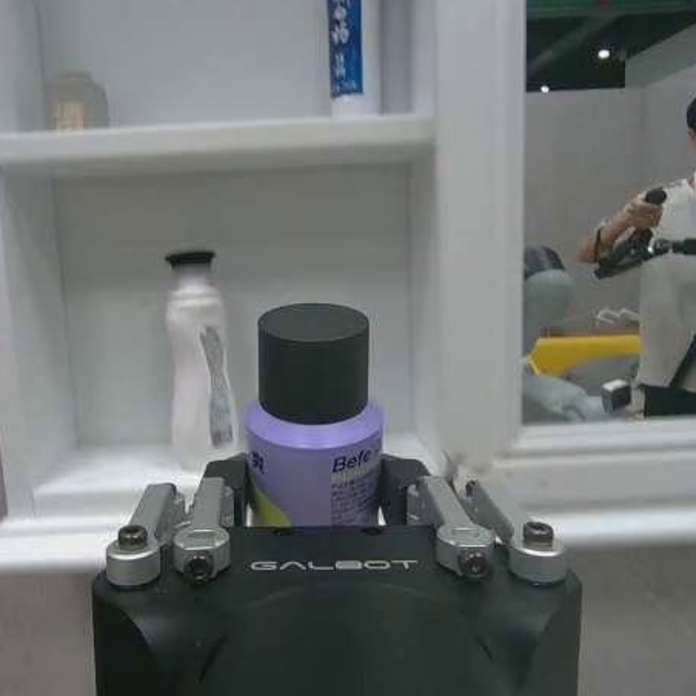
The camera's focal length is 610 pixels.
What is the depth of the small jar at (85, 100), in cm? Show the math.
Real size ≈ 3.6 cm
Edge pixels: (50, 102), (105, 99)
Size in pixels = √((105 − 50)² + (102 − 99)²) = 55 px
Distance = focal length × real size / size in pixels = 610 × 3.6 / 55 = 39.9 cm
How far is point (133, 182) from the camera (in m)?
0.45
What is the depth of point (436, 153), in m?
0.36
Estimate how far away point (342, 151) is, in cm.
37.1
